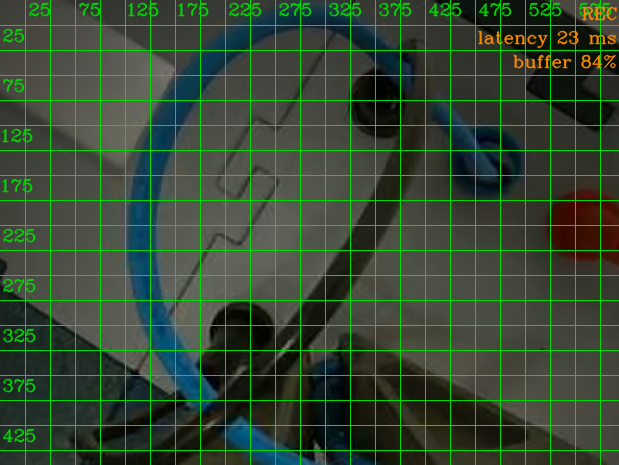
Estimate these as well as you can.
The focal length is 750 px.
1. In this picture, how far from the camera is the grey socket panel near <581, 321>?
151 millimetres
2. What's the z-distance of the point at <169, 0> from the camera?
150 millimetres
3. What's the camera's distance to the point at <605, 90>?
144 millimetres
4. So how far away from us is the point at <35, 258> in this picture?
162 millimetres
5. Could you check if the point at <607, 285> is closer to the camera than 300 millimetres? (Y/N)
Y
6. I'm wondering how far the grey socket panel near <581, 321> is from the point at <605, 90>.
46 millimetres
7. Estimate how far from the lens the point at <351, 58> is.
147 millimetres
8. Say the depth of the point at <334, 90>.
149 millimetres
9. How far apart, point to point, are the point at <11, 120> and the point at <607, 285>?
128 millimetres
